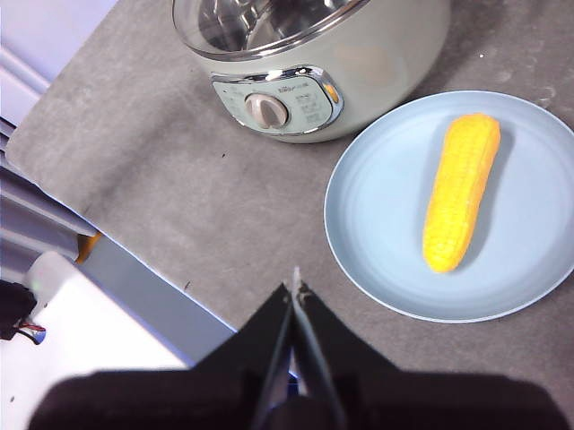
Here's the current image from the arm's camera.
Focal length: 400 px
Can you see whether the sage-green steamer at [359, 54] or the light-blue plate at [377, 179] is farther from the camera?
light-blue plate
